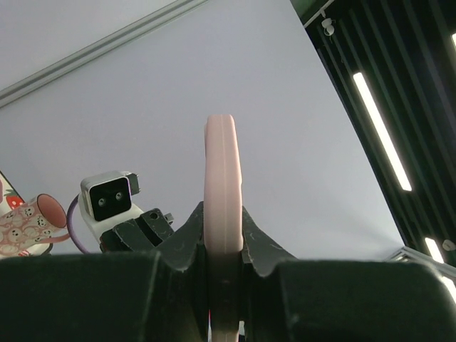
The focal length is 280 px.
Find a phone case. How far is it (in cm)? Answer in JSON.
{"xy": [222, 171], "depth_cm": 9.6}
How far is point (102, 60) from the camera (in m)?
0.761
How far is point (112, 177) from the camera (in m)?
0.289
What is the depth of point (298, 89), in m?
0.845
